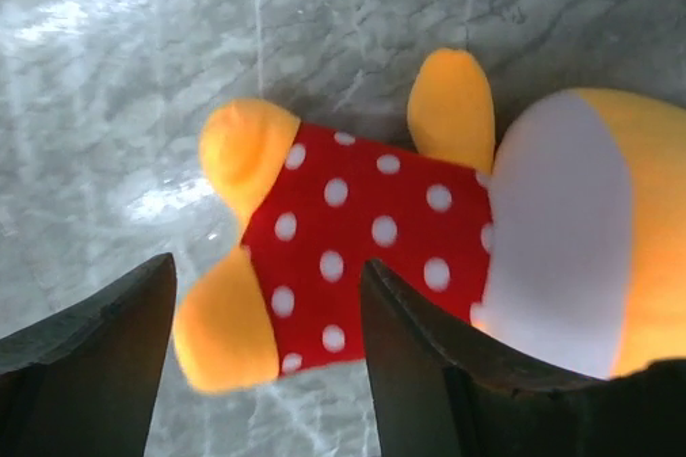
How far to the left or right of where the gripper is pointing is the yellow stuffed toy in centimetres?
Right: 8.2 centimetres
